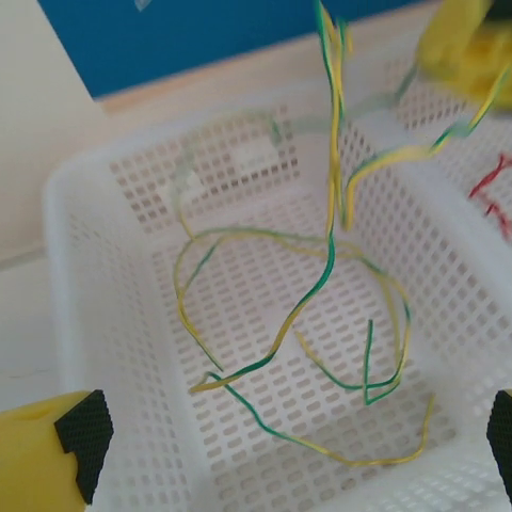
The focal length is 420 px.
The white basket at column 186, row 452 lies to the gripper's left.
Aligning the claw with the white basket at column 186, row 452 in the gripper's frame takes 76 millimetres left and 181 millimetres down.
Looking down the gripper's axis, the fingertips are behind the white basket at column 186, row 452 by 136 millimetres.
